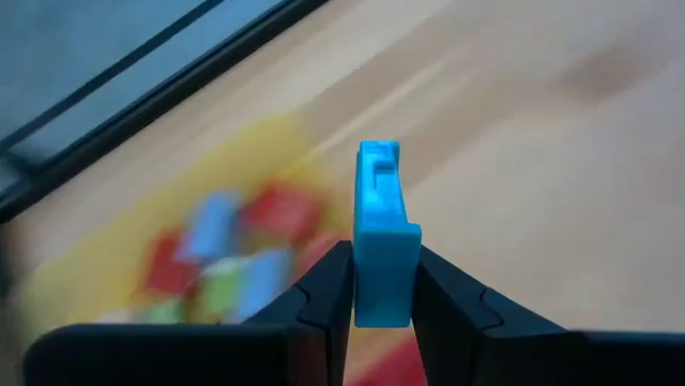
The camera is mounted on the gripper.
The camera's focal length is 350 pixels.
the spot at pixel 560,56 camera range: 352 mm.
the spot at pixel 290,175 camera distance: 344 mm.
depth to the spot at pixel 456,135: 337 mm.
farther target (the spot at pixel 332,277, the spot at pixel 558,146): The spot at pixel 558,146.
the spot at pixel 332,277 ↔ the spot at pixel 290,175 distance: 273 mm.
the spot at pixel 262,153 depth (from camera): 356 mm.
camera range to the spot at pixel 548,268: 287 mm.
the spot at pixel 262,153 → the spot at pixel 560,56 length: 322 mm.
